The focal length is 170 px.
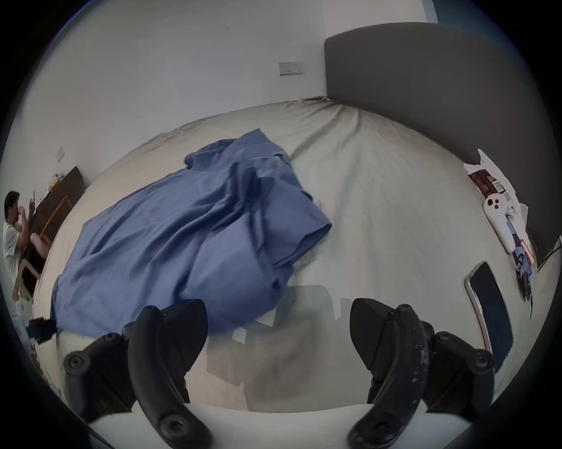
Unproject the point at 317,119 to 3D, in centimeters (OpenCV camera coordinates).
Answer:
(12.8, -37.4, 50.8)

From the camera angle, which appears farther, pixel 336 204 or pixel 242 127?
pixel 242 127

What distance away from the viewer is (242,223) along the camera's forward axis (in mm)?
212

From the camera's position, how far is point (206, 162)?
1.077 feet

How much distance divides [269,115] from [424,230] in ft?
2.34

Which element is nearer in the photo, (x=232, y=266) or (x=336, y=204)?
(x=232, y=266)

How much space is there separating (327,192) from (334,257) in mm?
105

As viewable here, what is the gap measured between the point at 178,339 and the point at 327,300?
123mm

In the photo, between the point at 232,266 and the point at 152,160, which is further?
the point at 152,160

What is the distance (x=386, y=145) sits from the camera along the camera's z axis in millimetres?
344

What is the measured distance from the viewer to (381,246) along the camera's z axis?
0.537 feet

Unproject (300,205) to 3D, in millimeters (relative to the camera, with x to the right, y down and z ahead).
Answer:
(21, -22, 182)

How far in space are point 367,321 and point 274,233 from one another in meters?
0.12

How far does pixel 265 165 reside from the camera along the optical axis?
0.869 feet

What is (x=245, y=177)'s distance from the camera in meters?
0.22

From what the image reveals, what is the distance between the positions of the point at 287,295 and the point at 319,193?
149 mm

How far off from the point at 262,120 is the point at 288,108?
255mm

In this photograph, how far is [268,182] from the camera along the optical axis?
0.23 metres

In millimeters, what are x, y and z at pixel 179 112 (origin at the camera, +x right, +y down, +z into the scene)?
(-698, -768, 829)

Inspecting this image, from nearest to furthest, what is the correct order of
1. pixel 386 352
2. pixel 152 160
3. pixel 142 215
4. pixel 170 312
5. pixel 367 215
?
1. pixel 386 352
2. pixel 170 312
3. pixel 367 215
4. pixel 142 215
5. pixel 152 160

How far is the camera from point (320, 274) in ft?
0.50

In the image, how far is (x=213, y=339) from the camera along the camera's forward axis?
0.384 feet

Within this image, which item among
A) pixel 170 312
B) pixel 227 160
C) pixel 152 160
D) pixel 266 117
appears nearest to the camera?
pixel 170 312
